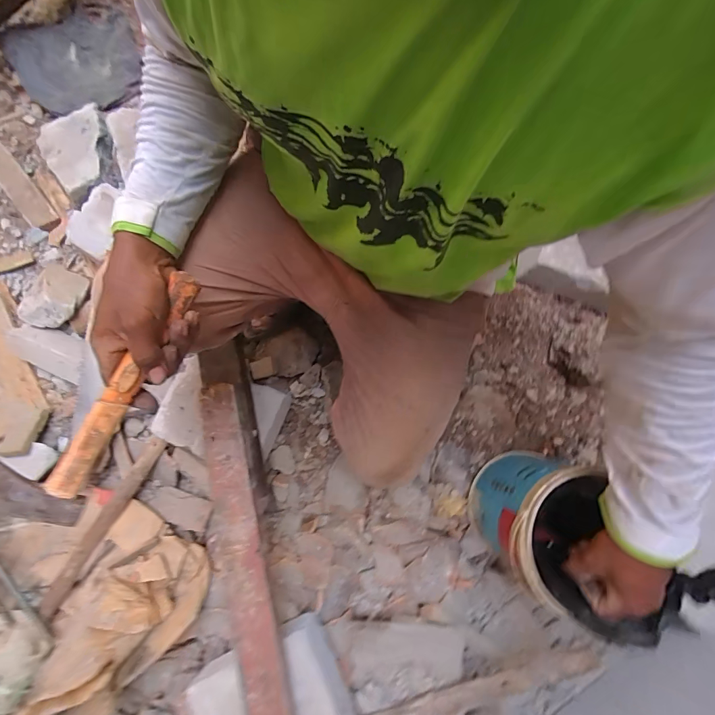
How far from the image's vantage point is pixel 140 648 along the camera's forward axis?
594 mm

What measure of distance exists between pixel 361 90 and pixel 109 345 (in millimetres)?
279

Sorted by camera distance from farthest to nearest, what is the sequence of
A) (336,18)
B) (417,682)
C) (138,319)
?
1. (417,682)
2. (138,319)
3. (336,18)

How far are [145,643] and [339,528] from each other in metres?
0.360

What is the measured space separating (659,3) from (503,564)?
2.348 feet

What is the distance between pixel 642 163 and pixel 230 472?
0.541m

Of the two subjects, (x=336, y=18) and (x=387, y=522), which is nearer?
(x=336, y=18)

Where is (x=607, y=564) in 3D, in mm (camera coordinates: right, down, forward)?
(264, 219, 408)

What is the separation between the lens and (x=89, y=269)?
0.890 metres

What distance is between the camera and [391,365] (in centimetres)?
49.9

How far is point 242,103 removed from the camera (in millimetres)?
267

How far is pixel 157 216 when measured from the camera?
341mm

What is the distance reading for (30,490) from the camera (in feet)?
1.027

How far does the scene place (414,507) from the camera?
64.7cm

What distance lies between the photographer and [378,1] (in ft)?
0.542

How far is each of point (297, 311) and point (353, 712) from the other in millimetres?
700

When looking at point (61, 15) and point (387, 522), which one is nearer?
point (387, 522)

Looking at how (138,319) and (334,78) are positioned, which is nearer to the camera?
(334,78)

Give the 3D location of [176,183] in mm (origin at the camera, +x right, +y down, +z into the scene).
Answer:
(-171, -163, 354)

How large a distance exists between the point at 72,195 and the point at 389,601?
111.1cm

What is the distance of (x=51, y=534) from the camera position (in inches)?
28.30

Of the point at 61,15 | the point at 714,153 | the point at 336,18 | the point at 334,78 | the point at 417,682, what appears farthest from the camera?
the point at 61,15

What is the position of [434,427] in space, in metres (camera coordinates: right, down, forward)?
(0.108, 0.100, 0.541)
